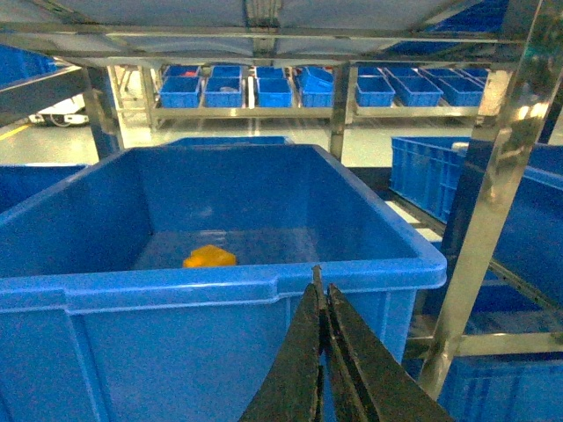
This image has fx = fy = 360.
Weighing the point at (373, 176) against the yellow block at pixel (208, 257) for camera distance, the nearer is the yellow block at pixel (208, 257).
Relative to the camera, the point at (487, 180) sits at a depth of 33.0cm.
The point at (496, 155) has a depth from the camera of 31.9cm.
Between the yellow block at pixel (208, 257) and the point at (72, 265), the distance is 17.8cm.
The estimated depth of the point at (72, 265) from the camera is 39.7cm.
